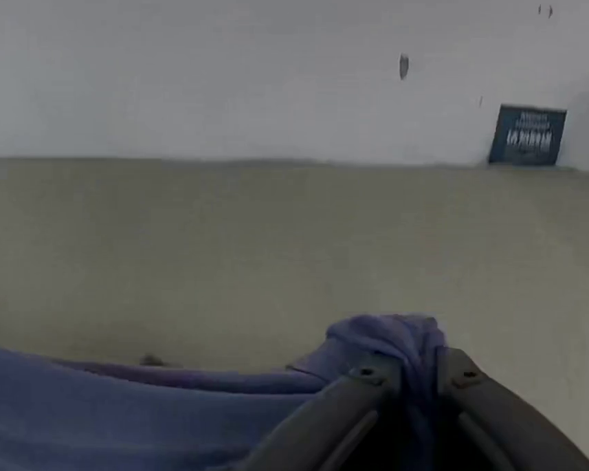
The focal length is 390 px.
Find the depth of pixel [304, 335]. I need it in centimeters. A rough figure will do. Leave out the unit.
41

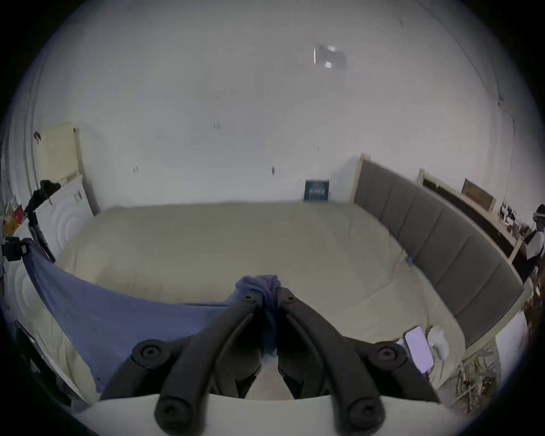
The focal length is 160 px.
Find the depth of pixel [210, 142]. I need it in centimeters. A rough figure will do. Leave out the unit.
86

